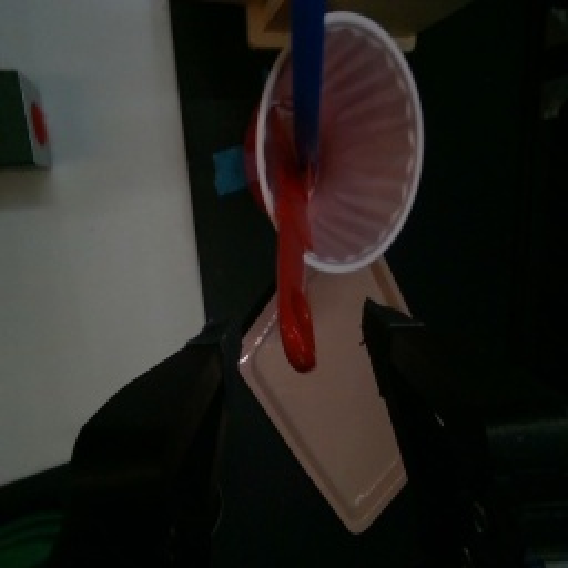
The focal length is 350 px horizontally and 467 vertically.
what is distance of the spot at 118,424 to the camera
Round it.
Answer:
0.07 m
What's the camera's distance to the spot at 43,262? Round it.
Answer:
0.22 m
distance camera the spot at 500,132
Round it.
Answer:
0.35 m
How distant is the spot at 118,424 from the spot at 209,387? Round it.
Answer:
0.03 m
